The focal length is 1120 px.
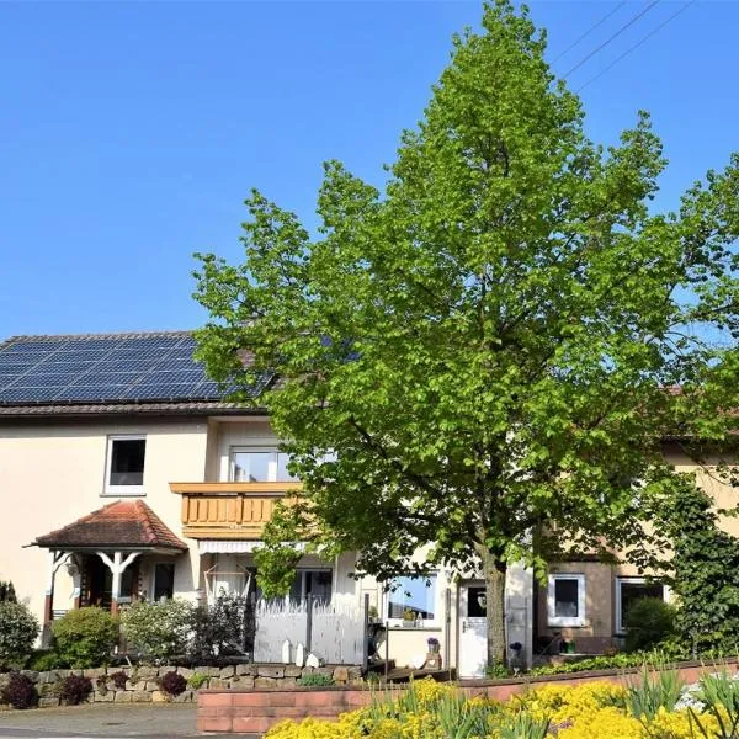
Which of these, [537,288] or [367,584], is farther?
[367,584]

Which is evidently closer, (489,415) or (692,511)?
(489,415)

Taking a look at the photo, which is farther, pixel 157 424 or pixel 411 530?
pixel 157 424

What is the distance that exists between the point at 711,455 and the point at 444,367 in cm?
837

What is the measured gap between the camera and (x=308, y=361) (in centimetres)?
1716

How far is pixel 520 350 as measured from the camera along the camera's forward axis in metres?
17.4

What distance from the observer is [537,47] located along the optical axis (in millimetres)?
18359

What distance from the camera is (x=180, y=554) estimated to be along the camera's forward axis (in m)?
28.8

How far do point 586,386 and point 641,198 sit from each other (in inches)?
158

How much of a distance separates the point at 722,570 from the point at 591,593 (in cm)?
967

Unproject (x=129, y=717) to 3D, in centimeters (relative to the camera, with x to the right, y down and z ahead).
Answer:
(-441, 641, 2064)

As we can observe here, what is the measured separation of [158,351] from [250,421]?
18.3ft

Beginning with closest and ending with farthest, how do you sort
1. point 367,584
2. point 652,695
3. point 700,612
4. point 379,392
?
point 652,695
point 379,392
point 700,612
point 367,584

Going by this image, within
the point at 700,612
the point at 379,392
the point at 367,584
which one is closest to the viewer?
the point at 379,392

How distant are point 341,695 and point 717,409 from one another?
7064mm

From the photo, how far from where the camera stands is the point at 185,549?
28.7 metres

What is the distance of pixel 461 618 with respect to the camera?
2747cm

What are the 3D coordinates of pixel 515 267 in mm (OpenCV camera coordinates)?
(2196, -1529, 16859)

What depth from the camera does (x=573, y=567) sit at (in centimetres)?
2781

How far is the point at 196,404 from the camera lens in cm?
2925

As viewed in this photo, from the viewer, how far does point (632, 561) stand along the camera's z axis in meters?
18.5

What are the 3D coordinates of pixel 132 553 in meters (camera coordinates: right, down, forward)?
(-5.78, 4.49, 27.33)

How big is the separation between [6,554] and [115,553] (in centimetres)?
428
